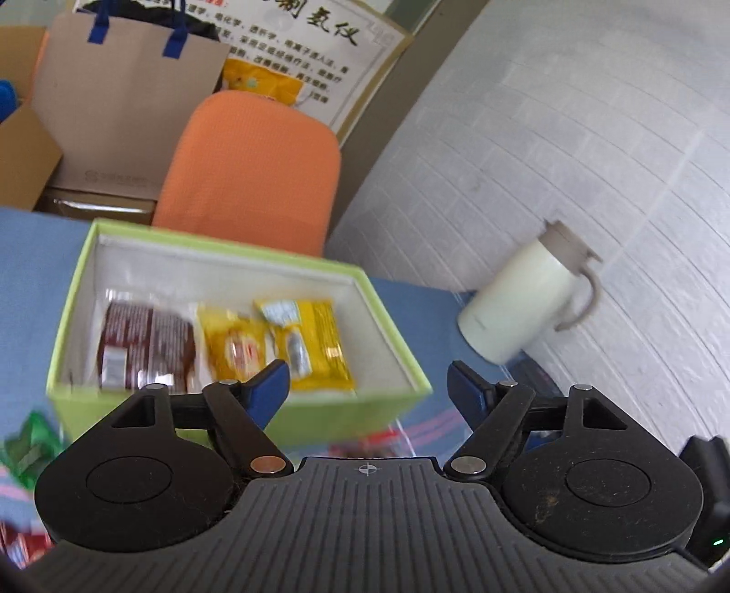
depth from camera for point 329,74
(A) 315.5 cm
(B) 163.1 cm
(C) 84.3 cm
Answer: C
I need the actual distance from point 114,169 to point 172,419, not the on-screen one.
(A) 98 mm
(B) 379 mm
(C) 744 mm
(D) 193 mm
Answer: C
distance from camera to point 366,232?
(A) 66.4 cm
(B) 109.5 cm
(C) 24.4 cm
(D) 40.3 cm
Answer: B
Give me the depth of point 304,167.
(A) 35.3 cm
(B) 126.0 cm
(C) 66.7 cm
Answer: C
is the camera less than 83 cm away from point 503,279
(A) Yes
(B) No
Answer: A
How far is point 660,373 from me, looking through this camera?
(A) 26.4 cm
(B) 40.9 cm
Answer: B
